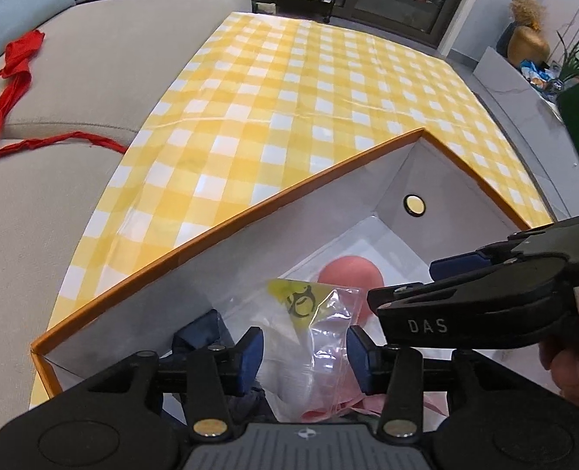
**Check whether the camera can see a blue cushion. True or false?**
False.

**Can you see the yellow-and-white checked cloth? True or false?**
True.

**I need to know if the orange-rimmed box at (235, 223) is closer than 10 centimetres to the camera. True or false?**
False.

**Give the pixel coordinates of a gold vase.**
(528, 44)

